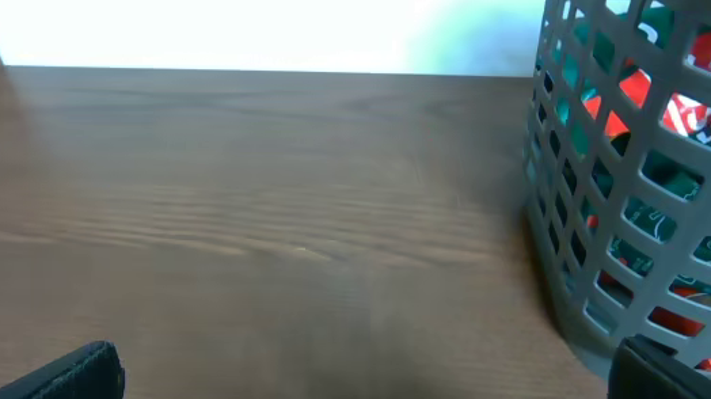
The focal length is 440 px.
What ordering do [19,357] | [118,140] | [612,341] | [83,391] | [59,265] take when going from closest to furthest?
[83,391]
[612,341]
[19,357]
[59,265]
[118,140]

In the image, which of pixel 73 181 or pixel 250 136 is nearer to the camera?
pixel 73 181

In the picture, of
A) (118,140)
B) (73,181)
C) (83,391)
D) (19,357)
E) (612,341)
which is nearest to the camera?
(83,391)

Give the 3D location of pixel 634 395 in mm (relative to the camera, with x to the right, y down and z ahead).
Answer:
(53, 38, 86)

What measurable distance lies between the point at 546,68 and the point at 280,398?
10.32 inches

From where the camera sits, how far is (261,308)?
0.952 feet

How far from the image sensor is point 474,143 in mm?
465

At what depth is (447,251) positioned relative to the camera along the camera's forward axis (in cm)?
33.8

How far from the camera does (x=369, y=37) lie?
1.906 ft

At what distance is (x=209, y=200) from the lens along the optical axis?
0.381m

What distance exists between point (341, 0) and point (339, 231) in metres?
0.340

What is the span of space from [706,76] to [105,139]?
494 mm

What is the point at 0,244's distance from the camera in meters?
0.329

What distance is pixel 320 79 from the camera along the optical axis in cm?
58.6

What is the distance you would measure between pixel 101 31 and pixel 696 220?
67.8 cm

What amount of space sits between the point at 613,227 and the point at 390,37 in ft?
1.452

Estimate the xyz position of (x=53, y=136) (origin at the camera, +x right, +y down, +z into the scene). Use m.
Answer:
(-0.331, -0.069, 0.463)

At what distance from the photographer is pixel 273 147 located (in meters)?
0.451

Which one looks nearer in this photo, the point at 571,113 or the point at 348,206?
the point at 571,113

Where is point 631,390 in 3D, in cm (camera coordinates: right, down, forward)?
(5.4, 3.7, 8.7)

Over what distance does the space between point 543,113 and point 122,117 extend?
441 mm

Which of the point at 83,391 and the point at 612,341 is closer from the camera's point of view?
the point at 83,391

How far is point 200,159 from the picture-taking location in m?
0.430
